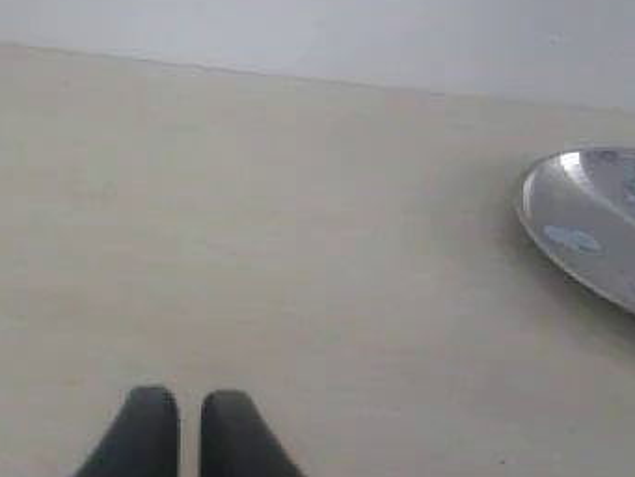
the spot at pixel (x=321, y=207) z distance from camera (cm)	53.4
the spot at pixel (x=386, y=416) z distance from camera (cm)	39.0
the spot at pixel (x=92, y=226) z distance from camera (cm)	48.1
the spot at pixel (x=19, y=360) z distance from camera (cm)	38.2
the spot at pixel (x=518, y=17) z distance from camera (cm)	67.7
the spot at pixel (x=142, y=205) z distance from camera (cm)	50.8
